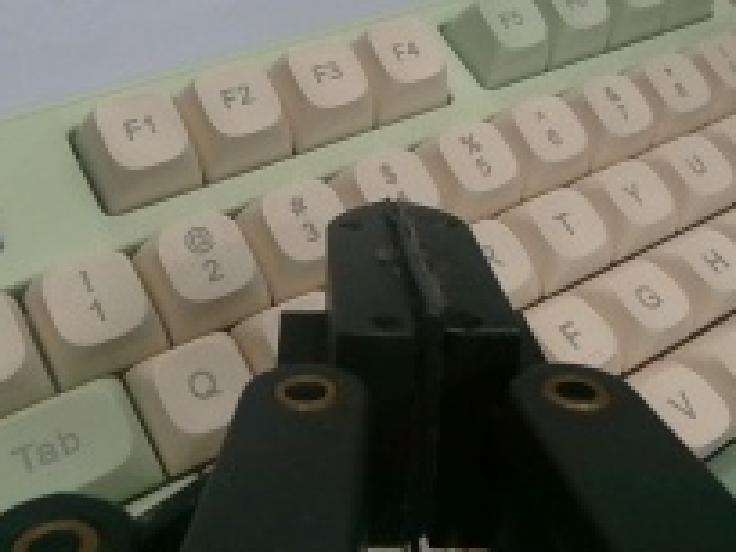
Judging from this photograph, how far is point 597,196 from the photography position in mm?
156

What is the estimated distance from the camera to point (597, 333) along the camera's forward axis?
0.139m

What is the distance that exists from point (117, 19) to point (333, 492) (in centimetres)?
17.2

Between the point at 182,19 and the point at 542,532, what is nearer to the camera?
the point at 542,532

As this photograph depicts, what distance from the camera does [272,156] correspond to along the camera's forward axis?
144 millimetres

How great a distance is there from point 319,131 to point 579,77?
2.58 inches

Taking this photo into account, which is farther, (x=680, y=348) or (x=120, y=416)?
(x=680, y=348)

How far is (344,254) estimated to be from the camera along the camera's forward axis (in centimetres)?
9.5

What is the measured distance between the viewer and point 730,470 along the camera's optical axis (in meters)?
0.134

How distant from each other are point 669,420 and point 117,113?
106 millimetres

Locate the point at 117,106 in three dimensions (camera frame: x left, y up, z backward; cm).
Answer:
(4.3, 2.9, -13.1)

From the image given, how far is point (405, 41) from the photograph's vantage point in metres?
0.157

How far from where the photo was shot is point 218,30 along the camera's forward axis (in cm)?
20.4

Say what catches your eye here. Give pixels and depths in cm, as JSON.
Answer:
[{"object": "keyboard", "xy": [669, 171], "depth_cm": 16.4}]

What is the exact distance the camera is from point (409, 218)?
0.335 ft

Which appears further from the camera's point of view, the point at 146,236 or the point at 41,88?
the point at 41,88

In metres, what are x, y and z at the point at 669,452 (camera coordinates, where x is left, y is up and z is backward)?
(-0.025, -0.015, -0.067)
